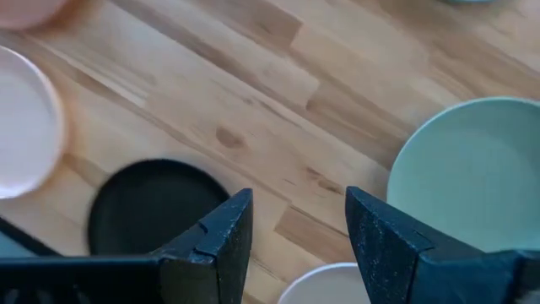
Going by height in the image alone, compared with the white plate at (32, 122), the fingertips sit lower.
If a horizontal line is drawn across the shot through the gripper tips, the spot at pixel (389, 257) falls below it.
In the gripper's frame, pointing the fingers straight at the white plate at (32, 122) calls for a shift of 32 cm left and 3 cm down.
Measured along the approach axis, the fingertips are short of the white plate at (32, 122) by 24 cm.
